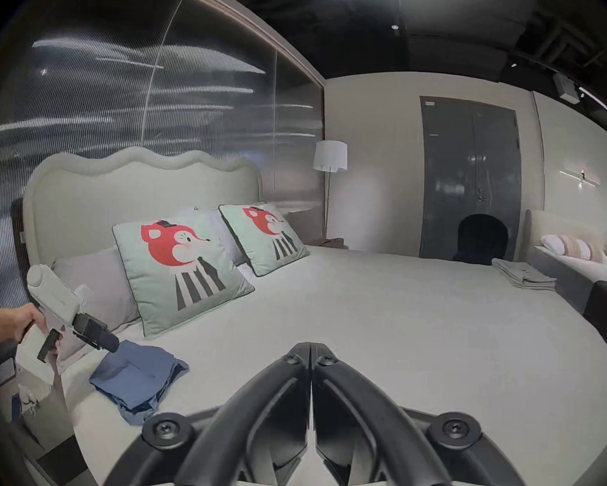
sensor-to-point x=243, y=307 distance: 63.0 centimetres.
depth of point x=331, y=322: 53.1 centimetres.
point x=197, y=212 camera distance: 105.5 centimetres.
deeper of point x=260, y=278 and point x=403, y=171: Point x=403, y=171.
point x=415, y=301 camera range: 60.5 centimetres.
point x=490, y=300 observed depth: 53.2 centimetres.
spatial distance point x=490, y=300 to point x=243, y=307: 89.3 centimetres.
